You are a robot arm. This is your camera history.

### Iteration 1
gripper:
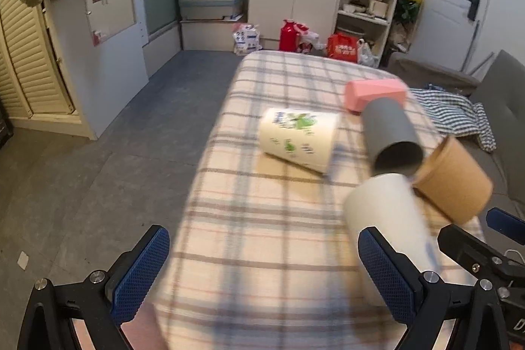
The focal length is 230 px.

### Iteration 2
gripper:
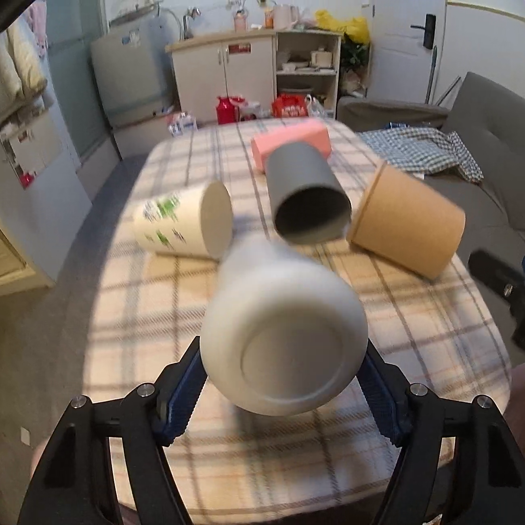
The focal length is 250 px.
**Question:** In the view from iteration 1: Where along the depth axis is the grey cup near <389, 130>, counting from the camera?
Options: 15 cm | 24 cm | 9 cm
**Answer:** 24 cm

